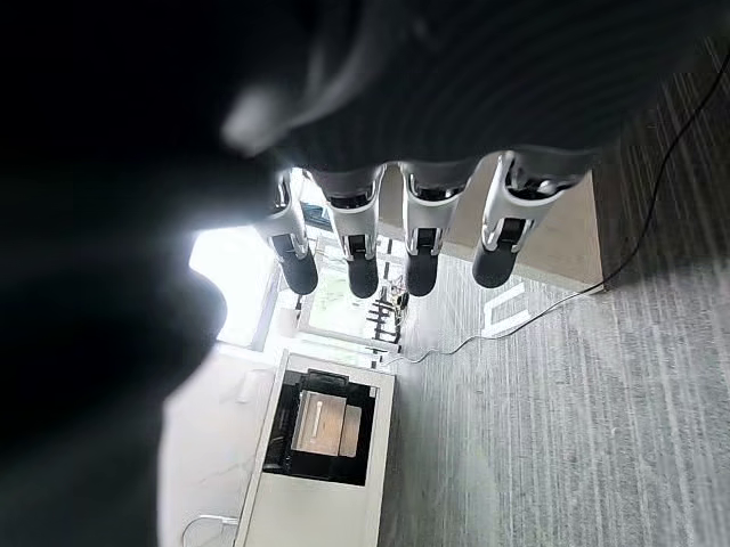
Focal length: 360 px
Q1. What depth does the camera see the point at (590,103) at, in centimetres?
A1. 5.0

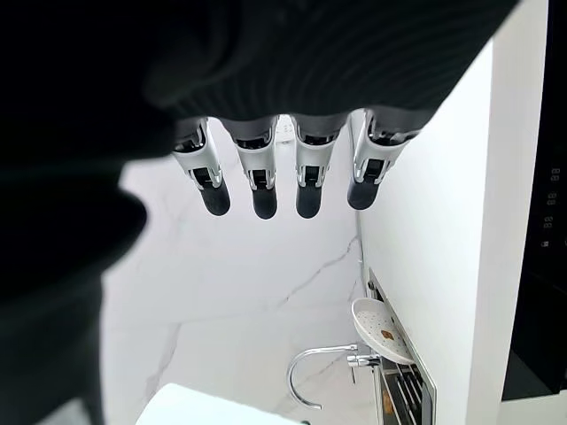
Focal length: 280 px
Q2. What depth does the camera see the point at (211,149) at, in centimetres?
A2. 12.7

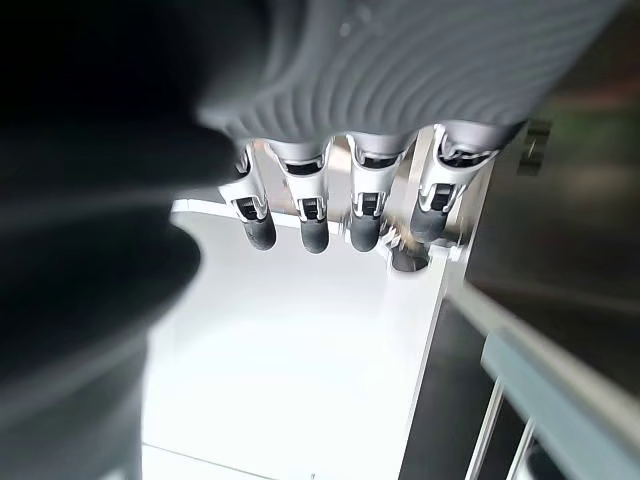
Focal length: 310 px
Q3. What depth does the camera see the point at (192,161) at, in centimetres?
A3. 6.6

